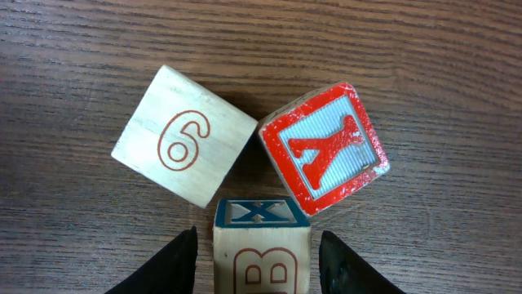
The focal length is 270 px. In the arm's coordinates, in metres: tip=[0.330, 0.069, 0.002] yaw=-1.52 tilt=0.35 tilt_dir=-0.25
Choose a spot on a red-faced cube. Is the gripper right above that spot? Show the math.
Red-faced cube: at (318, 135)
Going straight down, the gripper lands at: (257, 243)
Error right in the picture ~ 0.015 m
Error up in the picture ~ 0.039 m
Picture right, in the arm's axes = (cos(yaw), sin(yaw)) = (cos(-1.52), sin(-1.52)) = (0.051, -0.999)
Picture up, in the arm's axes = (-sin(yaw), cos(yaw)) = (0.999, 0.051)
Move = error right * picture right + error up * picture up = 0.015 * (0.051, -0.999) + 0.039 * (0.999, 0.051) = (0.040, -0.013) m
New position = tip + move = (0.330, 0.069) + (0.040, -0.013) = (0.370, 0.056) m
Length of the move = sqrt(0.040**2 + (-0.013)**2) = 0.042 m
Lined up (within 0.02 m)? 0.042 >= 0.02, so no
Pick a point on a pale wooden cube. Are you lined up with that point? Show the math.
Pale wooden cube: at (188, 131)
Going straight down, the gripper lands at: (257, 243)
Error right in the picture ~ -0.021 m
Error up in the picture ~ 0.040 m
Picture right, in the arm's axes = (cos(yaw), sin(yaw)) = (cos(-1.52), sin(-1.52)) = (0.051, -0.999)
Picture up, in the arm's axes = (-sin(yaw), cos(yaw)) = (0.999, 0.051)
Move = error right * picture right + error up * picture up = -0.021 * (0.051, -0.999) + 0.040 * (0.999, 0.051) = (0.039, 0.023) m
New position = tip + move = (0.330, 0.069) + (0.039, 0.023) = (0.369, 0.092) m
Length of the move = sqrt(0.039**2 + 0.023**2) = 0.045 m
Lined up (within 0.02 m)? 0.045 >= 0.02, so no
